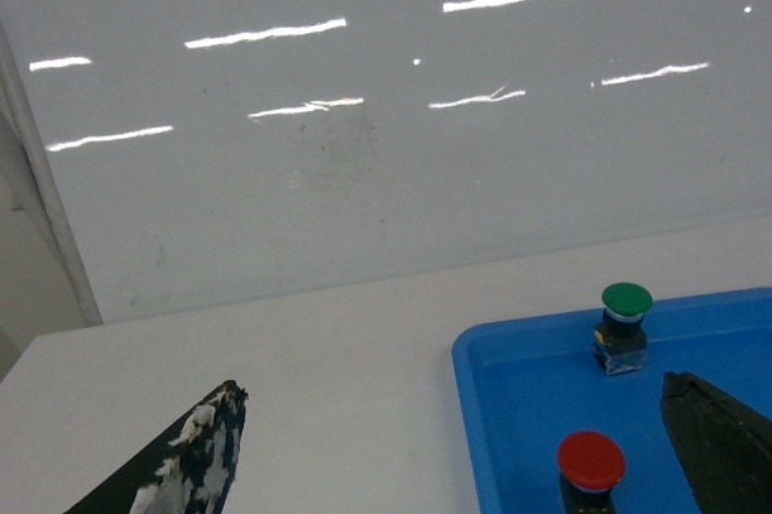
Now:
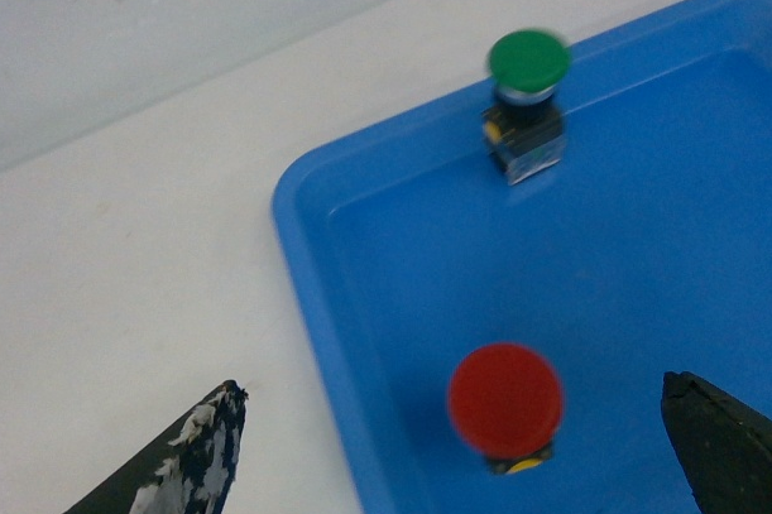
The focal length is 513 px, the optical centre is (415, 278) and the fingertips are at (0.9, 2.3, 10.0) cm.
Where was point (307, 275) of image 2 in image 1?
[470, 391]
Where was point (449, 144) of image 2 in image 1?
[569, 342]
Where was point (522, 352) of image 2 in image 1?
[602, 437]
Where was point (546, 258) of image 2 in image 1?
[626, 423]
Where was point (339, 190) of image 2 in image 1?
[493, 351]
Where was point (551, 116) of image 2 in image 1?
[639, 334]
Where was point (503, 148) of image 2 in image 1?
[604, 348]
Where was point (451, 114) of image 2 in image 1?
[573, 323]
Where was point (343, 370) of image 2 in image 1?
[485, 452]
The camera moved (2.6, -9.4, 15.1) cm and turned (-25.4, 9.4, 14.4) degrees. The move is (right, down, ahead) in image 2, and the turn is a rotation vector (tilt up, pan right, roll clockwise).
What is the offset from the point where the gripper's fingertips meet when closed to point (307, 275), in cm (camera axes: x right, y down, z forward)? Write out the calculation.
Same point in image 1: (470, 391)
Lens distortion: small
Corrected for the turn = (470, 391) rotated by (25.4, -9.4, -14.4) degrees = (383, 155)
Shift in y = 155 - 275 = -120 px
Pixels from centre = 155 - 278 = -123 px
Depth = (focal length * move down - pixels from centre * move ahead) / shift = (513 * (-9.4) - (-123) * 15.1) / (-120) = (-4822.2 - (-1857.3)) / (-120) = -2964.9 / (-120) = 24.7 cm
Right of the camera = (x - centre x) * depth / focal length = (307 - 415) * 24.7 / 513 = -5.2 cm
Down from the camera = (y - centre y) * depth / focal length = (275 - 278) * 24.7 / 513 = -0.1 cm
From the fingertips = (right, down, depth) - fingertips = (-5.2, -0.1, 24.7) - (0.9, 2.3, 10.0) = (-6.1, -2.4, 14.7) cm
Would closing now pinch that exact spot? no
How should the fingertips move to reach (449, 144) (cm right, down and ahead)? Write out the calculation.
Same point in image 1: (569, 342)
Lens distortion: small
Corrected for the turn = (569, 342) rotated by (25.4, -9.4, -14.4) degrees = (468, 81)
Shift in y = 81 - 144 = -63 px
Pixels from centre = 81 - 278 = -197 px
Depth = (focal length * move down - pixels from centre * move ahead) / shift = (513 * (-9.4) - (-197) * 15.1) / (-63) = (-4822.2 - (-2974.7)) / (-63) = -1847.5 / (-63) = 29.3 cm
Right of the camera = (x - centre x) * depth / focal length = (449 - 415) * 29.3 / 513 = 1.9 cm
Down from the camera = (y - centre y) * depth / focal length = (144 - 278) * 29.3 / 513 = -7.7 cm
From the fingertips = (right, down, depth) - fingertips = (1.9, -7.7, 29.3) - (0.9, 2.3, 10.0) = (1.0, -10.0, 19.3) cm
Would closing now pinch that exact spot? no
